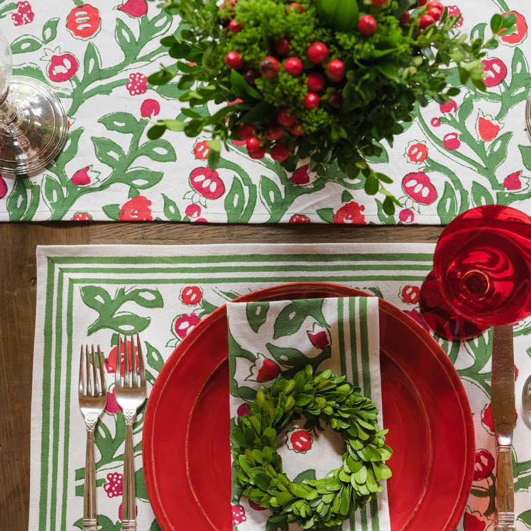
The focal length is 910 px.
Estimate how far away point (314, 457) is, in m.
0.80
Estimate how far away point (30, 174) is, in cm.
83.7
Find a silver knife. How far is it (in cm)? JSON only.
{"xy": [503, 435], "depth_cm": 81.6}
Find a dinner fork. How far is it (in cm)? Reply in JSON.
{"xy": [129, 410], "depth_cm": 81.9}
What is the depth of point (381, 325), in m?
0.80
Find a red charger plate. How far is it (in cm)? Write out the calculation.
Location: (206, 444)
Edges: (143, 452), (473, 435)
Span in the image = √((473 − 143)² + (452 − 435)²) = 330 px
Real span ≈ 29.1 cm
Distance from the camera = focal length × real span ÷ span in the image = 910 × 29.1 ÷ 330 = 80.2 cm
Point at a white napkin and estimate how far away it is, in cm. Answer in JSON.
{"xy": [309, 457], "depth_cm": 79.7}
